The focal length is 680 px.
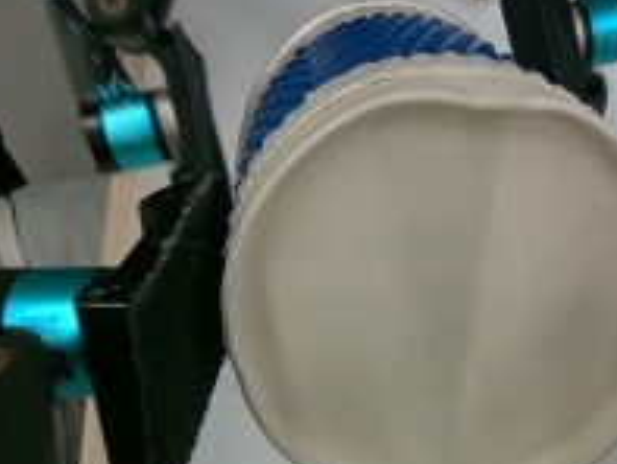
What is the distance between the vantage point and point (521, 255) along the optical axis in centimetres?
8.3

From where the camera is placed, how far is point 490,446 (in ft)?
0.291

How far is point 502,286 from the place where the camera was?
84mm

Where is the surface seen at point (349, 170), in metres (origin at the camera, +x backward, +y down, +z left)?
(-0.082, -0.007, -0.005)

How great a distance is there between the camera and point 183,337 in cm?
9.1

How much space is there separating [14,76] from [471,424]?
1242 millimetres

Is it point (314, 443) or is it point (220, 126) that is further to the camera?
point (220, 126)

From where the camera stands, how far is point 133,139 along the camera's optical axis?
138mm

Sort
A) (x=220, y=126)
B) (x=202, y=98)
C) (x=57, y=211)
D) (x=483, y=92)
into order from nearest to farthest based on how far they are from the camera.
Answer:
(x=483, y=92)
(x=202, y=98)
(x=220, y=126)
(x=57, y=211)

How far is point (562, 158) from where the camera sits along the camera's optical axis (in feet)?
0.265

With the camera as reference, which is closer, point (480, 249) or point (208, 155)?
point (480, 249)

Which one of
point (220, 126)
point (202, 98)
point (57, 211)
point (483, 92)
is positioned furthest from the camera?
point (57, 211)

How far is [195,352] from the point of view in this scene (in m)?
0.095

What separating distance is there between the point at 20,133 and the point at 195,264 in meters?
1.120

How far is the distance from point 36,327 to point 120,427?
1.6 cm

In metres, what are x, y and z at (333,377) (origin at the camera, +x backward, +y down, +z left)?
(-0.088, 0.019, -0.003)

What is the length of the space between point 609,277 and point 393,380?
0.031 m

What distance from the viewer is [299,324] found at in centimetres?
8.6

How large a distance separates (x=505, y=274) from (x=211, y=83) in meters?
0.274

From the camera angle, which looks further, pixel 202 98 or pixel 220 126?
pixel 220 126

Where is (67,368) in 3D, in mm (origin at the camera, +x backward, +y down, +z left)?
(-85, 17, 29)

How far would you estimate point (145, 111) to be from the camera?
0.450 feet

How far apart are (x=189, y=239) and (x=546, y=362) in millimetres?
51
